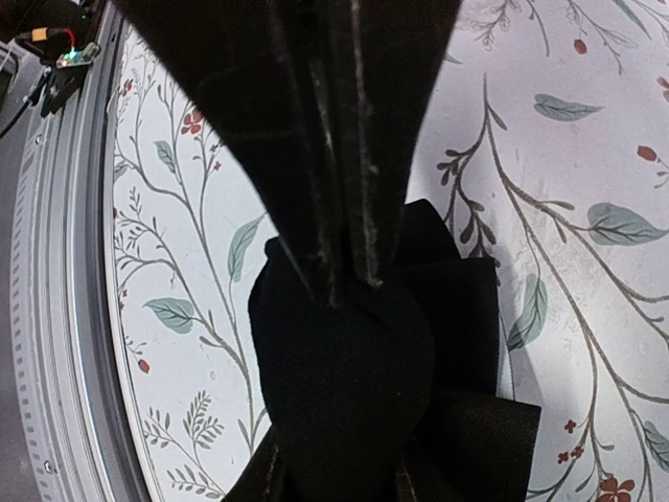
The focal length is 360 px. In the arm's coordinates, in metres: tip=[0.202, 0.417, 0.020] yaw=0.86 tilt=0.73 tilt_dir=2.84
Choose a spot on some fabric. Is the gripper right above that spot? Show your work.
Fabric: pixel (351, 373)
Spot straight below the gripper: (340, 430)
Gap right in the picture ≈ 0.012 m
Gap up in the picture ≈ 0.021 m
Picture right, in the arm's axes = (cos(yaw), sin(yaw)) = (cos(0.86), sin(0.86)) = (0.652, 0.758)
Picture up, in the arm's axes = (-sin(yaw), cos(yaw)) = (-0.758, 0.652)
Move = gap right × picture right + gap up × picture up = 0.012 × (0.652, 0.758) + 0.021 × (-0.758, 0.652) = (-0.008, 0.023) m
New position = tip + move = (0.202, 0.417) + (-0.008, 0.023) = (0.194, 0.440) m
Distance to move = √((-0.008)² + 0.023²) = 0.024 m
Lined up (within 0.02 m)? 0.024 ≥ 0.02, so no
